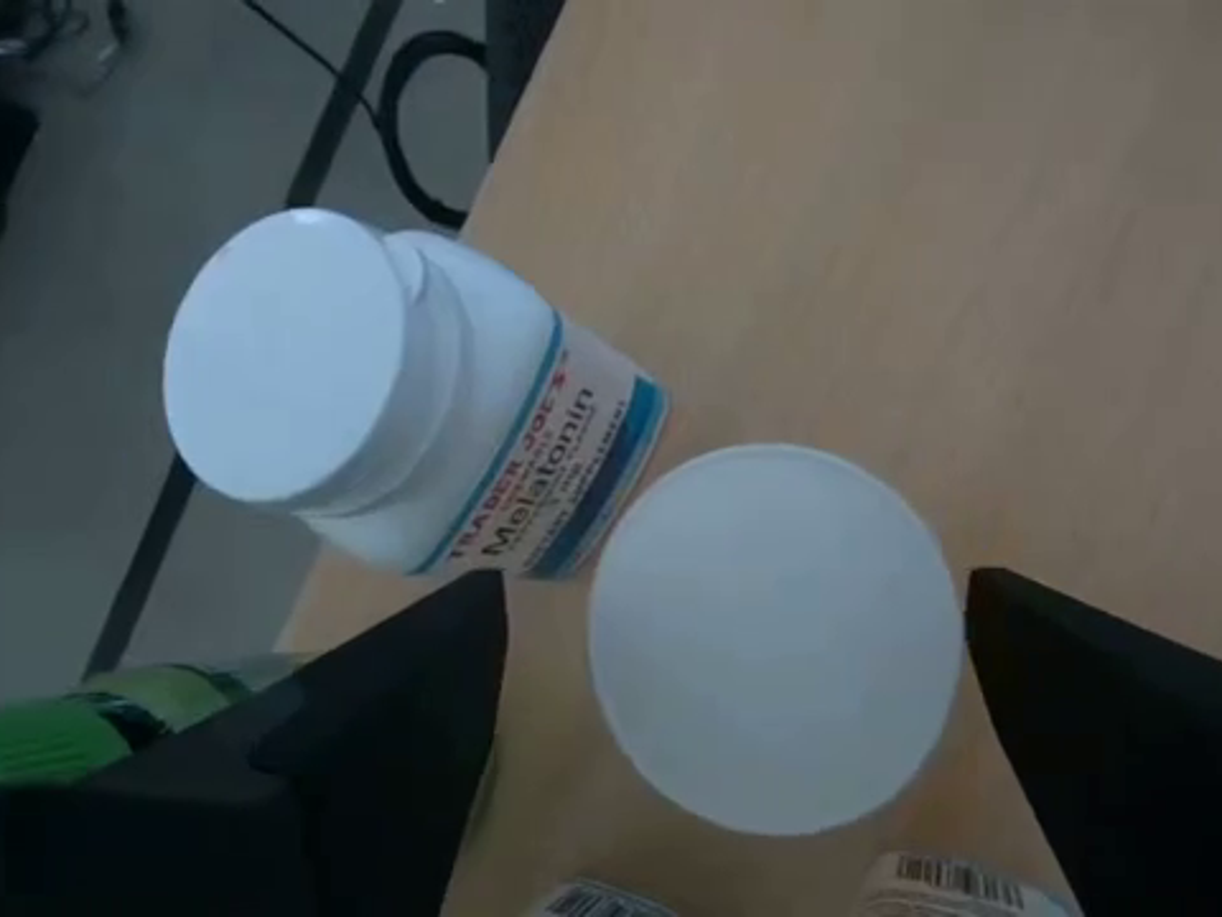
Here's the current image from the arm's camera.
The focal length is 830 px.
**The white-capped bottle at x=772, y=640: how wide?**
4.1 centimeters

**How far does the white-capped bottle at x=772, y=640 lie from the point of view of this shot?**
9.0 centimeters

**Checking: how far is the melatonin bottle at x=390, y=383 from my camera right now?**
9.4 centimeters

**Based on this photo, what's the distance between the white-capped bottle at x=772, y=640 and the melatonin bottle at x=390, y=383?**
5.2 centimeters

